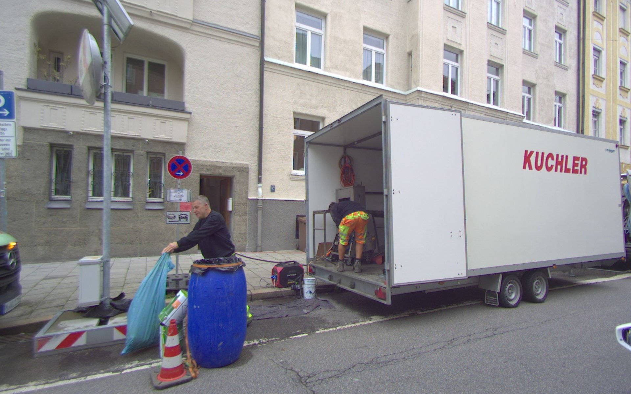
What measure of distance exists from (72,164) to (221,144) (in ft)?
12.1

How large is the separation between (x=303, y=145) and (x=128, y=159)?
17.7 feet

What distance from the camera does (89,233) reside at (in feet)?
26.6

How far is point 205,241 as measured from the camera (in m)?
4.06

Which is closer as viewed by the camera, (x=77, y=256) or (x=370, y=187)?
(x=370, y=187)

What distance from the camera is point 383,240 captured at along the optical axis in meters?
4.10

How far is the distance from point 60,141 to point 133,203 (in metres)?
2.12

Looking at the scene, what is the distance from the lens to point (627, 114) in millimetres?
22603

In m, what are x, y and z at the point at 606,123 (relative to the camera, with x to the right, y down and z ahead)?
(18.90, -4.78, 21.18)

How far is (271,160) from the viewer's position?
412 inches

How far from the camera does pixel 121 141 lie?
842 centimetres

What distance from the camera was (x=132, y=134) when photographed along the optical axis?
851 cm

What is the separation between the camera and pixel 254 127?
10174 mm

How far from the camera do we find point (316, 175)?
21.1 ft

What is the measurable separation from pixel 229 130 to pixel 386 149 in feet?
22.7

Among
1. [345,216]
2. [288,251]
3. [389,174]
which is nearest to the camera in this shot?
[389,174]

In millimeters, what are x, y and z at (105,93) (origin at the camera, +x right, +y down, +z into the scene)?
(-2872, -1386, 4383)

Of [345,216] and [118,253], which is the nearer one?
[345,216]

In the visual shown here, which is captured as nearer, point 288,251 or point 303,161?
point 303,161

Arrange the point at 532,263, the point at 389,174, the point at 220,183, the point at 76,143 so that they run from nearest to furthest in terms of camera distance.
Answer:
the point at 389,174
the point at 532,263
the point at 76,143
the point at 220,183

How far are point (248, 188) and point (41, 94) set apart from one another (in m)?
5.40

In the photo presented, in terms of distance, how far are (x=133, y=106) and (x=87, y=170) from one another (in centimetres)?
196

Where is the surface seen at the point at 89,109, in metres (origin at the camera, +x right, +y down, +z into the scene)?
(-5.70, -2.16, 8.09)
